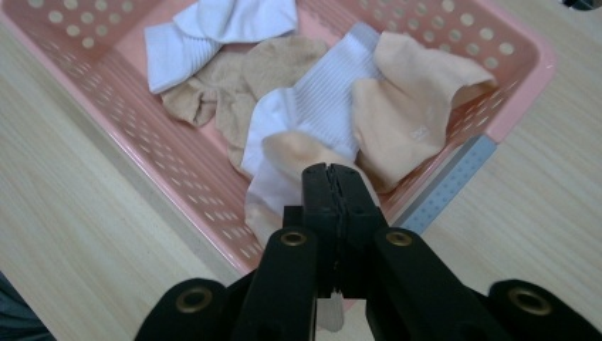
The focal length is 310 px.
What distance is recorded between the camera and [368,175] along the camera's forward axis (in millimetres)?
229

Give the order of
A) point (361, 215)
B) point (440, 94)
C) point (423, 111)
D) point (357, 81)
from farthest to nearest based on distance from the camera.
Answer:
point (357, 81) > point (423, 111) > point (440, 94) > point (361, 215)

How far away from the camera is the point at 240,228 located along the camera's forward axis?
0.212 metres

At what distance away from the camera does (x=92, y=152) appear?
0.867 ft

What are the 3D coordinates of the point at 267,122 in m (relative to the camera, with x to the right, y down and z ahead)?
(-0.025, -0.036, 0.234)

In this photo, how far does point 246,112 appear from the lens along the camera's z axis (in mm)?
247

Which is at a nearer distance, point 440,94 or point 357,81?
point 440,94

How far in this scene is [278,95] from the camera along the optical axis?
231 mm

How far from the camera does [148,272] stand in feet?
0.806

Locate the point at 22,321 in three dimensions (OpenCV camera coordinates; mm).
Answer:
(-244, 133, 270)

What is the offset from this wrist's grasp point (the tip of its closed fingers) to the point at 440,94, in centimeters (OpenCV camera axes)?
(7.7, -5.3, 7.6)

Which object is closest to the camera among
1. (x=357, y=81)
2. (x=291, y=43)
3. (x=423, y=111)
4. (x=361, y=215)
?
(x=361, y=215)

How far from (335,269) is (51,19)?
0.277 meters

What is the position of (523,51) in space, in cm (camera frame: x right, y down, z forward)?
(13.2, -7.0, 18.1)

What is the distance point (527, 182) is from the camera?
9.53 inches

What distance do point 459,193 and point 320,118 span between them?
125 mm

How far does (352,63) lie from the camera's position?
249 mm

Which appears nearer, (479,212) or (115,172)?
(479,212)

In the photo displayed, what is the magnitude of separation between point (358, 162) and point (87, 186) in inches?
8.93

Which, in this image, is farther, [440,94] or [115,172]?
[115,172]

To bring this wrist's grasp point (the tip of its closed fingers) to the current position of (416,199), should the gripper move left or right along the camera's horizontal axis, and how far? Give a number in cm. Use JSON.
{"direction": "right", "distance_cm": 5.6}

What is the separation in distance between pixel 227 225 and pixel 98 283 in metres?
0.139

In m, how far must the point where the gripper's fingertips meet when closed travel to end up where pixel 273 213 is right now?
0.124

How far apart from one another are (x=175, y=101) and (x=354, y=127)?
0.489 ft

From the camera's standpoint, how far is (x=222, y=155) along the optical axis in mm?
255

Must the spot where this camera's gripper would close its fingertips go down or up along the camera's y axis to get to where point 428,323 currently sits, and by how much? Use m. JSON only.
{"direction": "down", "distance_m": 0.018}

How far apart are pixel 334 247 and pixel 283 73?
0.190m
